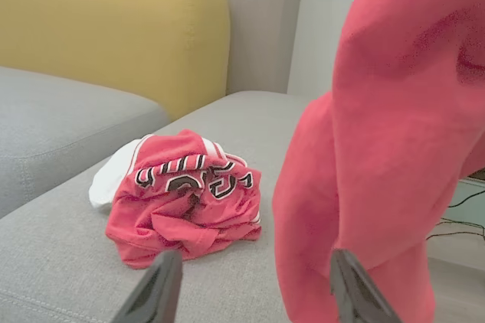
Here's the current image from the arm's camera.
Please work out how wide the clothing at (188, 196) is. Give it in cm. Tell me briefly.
17.0 centimeters or so.
